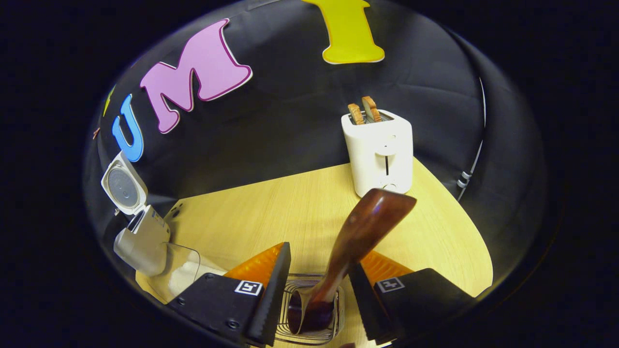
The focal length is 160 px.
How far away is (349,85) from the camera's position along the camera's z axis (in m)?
0.29

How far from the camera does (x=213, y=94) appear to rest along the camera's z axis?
0.829 ft

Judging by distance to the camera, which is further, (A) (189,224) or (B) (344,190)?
(A) (189,224)

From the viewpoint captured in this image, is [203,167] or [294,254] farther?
[203,167]

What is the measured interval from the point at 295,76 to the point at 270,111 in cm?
11.2

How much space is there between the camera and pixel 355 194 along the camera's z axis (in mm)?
330

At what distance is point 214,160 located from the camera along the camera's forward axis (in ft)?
1.35

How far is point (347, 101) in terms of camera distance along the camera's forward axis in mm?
324

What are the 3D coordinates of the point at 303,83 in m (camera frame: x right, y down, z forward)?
(-0.015, -0.236, 0.280)

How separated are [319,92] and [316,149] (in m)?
0.17

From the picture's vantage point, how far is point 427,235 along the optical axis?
179 millimetres

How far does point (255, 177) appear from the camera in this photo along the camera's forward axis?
0.48 m

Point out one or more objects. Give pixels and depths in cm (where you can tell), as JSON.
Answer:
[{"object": "white toaster", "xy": [379, 150], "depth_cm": 21.1}, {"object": "rice cooker", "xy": [140, 236]}, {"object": "clear container", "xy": [181, 270]}, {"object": "wooden spoon", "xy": [355, 241]}, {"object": "chopstick holder", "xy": [311, 309]}]

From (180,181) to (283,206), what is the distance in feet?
1.63

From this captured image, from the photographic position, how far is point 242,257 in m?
0.25

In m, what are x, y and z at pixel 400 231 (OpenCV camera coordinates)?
(0.147, 0.099, 0.208)

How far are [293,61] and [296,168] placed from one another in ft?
1.10

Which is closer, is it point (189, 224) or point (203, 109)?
point (203, 109)
